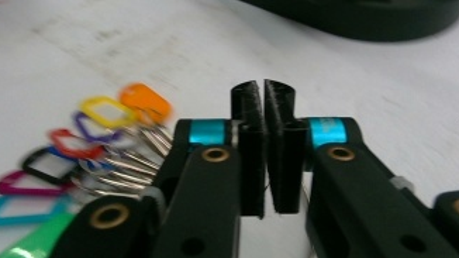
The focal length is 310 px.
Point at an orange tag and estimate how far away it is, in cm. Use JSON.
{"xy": [138, 97], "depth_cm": 20.9}
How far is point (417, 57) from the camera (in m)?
0.219
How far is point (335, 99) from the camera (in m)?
0.199
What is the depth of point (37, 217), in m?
0.159
